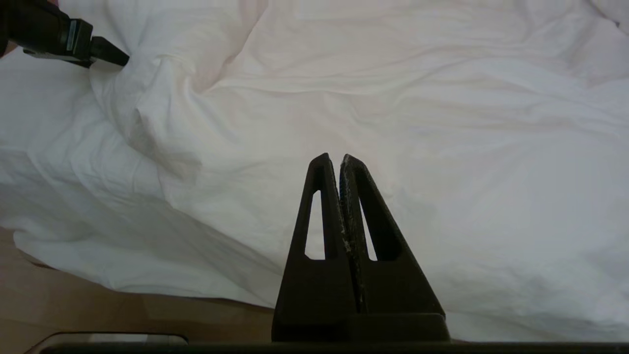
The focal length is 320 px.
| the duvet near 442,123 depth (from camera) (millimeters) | 409 |
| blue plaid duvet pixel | Not in this picture. |
